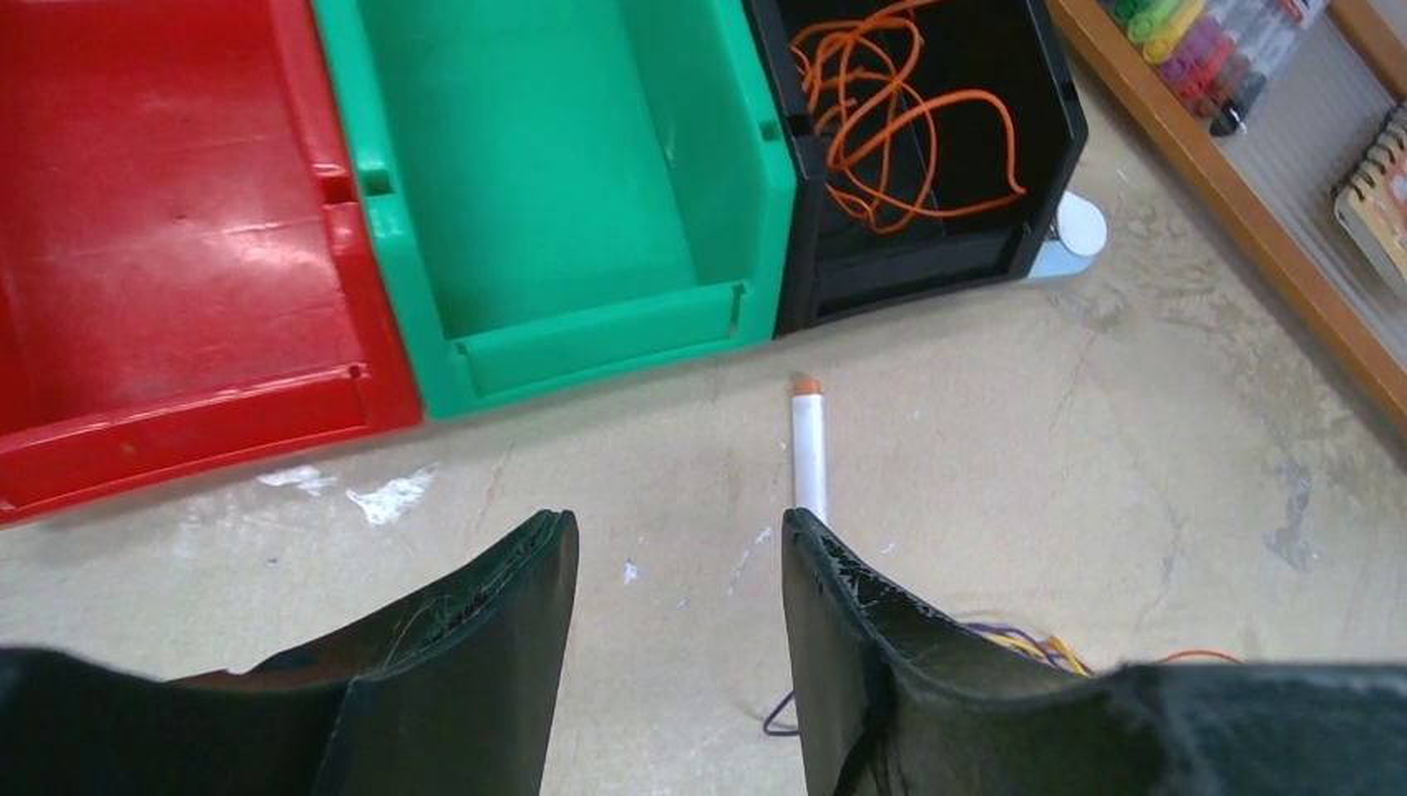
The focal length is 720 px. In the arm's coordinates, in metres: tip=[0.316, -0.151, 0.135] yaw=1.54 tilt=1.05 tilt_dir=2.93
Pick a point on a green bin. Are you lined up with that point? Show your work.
Green bin: at (564, 125)
Spot straight below the gripper: (594, 531)
Offset right in the picture ≈ -0.019 m
Offset up in the picture ≈ 0.155 m
Picture right, in the arm's axes = (cos(yaw), sin(yaw)) = (cos(1.54), sin(1.54)) = (0.031, 1.000)
Picture up, in the arm's axes = (-sin(yaw), cos(yaw)) = (-1.000, 0.031)
Move = offset right * picture right + offset up * picture up = -0.019 * (0.031, 1.000) + 0.155 * (-1.000, 0.031) = (-0.156, -0.014) m
Target = tip + move = (0.316, -0.151) + (-0.156, -0.014) = (0.160, -0.165) m
Length of the move = sqrt((-0.156)^2 + (-0.014)^2) = 0.157 m
Lined up (within 0.02 m)? 0.157 >= 0.02, so no
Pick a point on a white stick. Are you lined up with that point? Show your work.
White stick: at (808, 402)
Spot straight below the gripper: (594, 531)
Offset right in the picture ≈ 0.081 m
Offset up in the picture ≈ 0.052 m
Picture right, in the arm's axes = (cos(yaw), sin(yaw)) = (cos(1.54), sin(1.54)) = (0.031, 1.000)
Picture up, in the arm's axes = (-sin(yaw), cos(yaw)) = (-1.000, 0.031)
Move = offset right * picture right + offset up * picture up = 0.081 * (0.031, 1.000) + 0.052 * (-1.000, 0.031) = (-0.049, 0.083) m
Target = tip + move = (0.316, -0.151) + (-0.049, 0.083) = (0.267, -0.068) m
Length of the move = sqrt((-0.049)^2 + 0.083^2) = 0.096 m
Lined up (within 0.02 m)? 0.096 >= 0.02, so no
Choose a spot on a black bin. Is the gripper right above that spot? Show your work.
Black bin: at (856, 272)
Spot straight below the gripper: (594, 531)
Offset right in the picture ≈ 0.084 m
Offset up in the picture ≈ 0.093 m
Picture right, in the arm's axes = (cos(yaw), sin(yaw)) = (cos(1.54), sin(1.54)) = (0.031, 1.000)
Picture up, in the arm's axes = (-sin(yaw), cos(yaw)) = (-1.000, 0.031)
Move = offset right * picture right + offset up * picture up = 0.084 * (0.031, 1.000) + 0.093 * (-1.000, 0.031) = (-0.090, 0.087) m
Target = tip + move = (0.316, -0.151) + (-0.090, 0.087) = (0.226, -0.064) m
Length of the move = sqrt((-0.090)^2 + 0.087^2) = 0.125 m
Lined up (within 0.02 m)? 0.125 >= 0.02, so no
